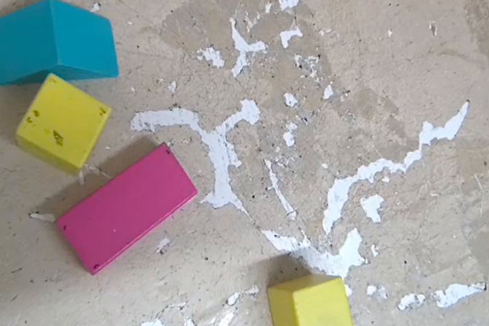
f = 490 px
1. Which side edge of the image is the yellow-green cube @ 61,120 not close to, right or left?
right
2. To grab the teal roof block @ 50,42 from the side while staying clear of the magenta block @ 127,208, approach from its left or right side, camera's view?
left
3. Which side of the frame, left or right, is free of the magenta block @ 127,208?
right
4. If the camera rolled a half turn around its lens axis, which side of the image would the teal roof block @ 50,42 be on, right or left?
right
